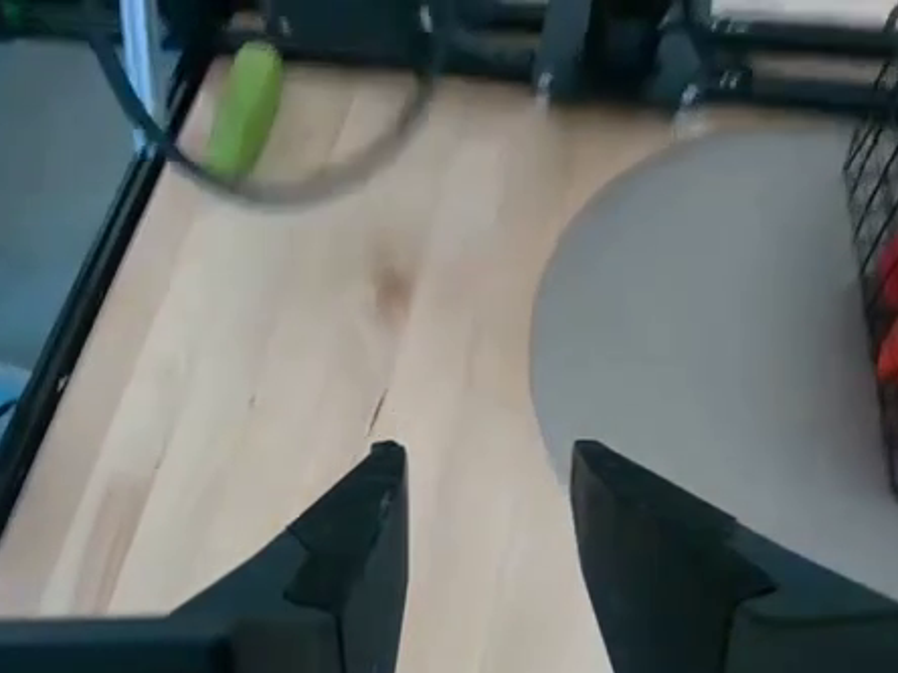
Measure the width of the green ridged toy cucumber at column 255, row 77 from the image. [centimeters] Roughly 5 centimeters
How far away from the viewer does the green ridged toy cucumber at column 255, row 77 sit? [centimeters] Roughly 52 centimeters
